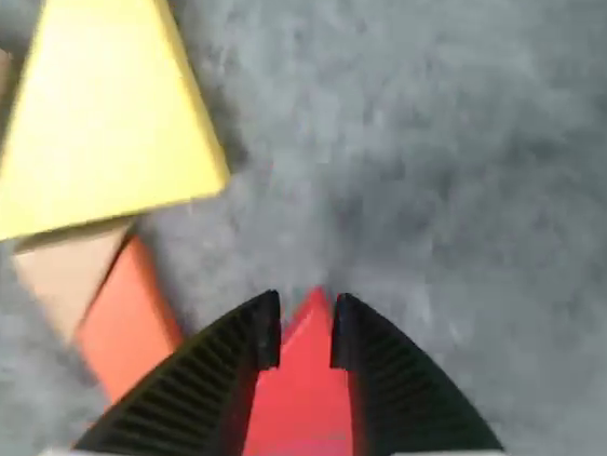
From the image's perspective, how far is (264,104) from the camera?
0.118m

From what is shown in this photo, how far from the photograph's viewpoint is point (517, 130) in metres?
0.117

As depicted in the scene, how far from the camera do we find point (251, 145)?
0.123m

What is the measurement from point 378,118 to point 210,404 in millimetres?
74

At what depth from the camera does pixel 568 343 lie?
0.474 ft

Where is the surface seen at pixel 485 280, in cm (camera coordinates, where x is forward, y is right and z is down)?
(13.7, 5.2, 1.5)

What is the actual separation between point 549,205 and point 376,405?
0.073 meters

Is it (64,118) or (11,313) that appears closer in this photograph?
(64,118)

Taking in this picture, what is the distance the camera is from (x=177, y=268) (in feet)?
0.464

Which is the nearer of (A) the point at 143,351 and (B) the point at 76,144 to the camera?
(B) the point at 76,144

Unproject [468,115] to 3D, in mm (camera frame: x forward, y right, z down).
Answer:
(116, 40, -27)

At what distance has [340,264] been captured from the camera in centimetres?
13.7

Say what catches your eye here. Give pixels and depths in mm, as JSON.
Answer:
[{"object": "yellow triangle", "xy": [100, 124], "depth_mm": 113}]

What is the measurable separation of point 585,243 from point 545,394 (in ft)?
0.181

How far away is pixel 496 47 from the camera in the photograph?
10.9 cm

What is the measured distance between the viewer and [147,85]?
109 millimetres

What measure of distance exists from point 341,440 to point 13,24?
0.150m
